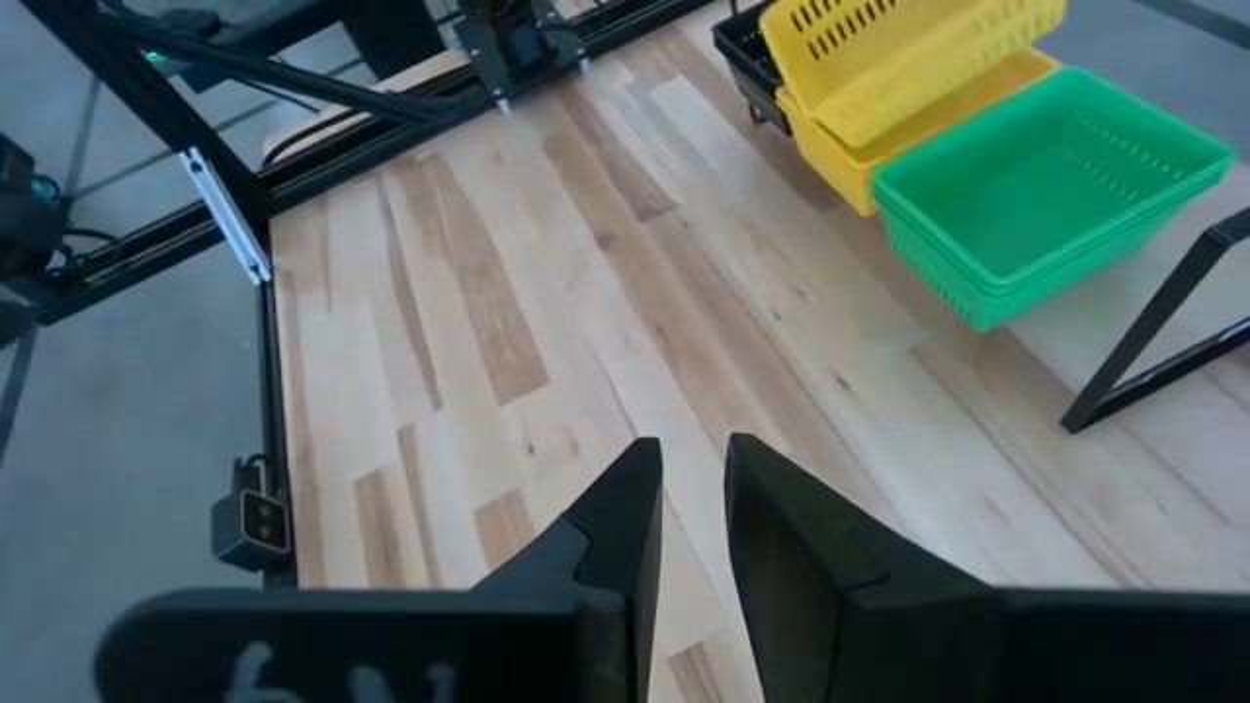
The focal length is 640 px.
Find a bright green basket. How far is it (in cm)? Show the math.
Location: (1043, 188)
Opposite edges: (1007, 100), (1099, 268)
Size in the image = sqrt((1099 - 1007)^2 + (268 - 100)^2) = 192 px
Physical size ≈ 11.8 cm
Depth = focal length * physical size / size in the image = 640 * 11.8 / 192 = 39.3 cm
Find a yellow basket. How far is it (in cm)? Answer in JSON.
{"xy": [870, 55], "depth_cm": 46.4}
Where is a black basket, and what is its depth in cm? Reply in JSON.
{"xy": [735, 32], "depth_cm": 54.3}
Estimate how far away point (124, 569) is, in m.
1.632
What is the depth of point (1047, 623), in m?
0.036
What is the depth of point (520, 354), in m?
0.540
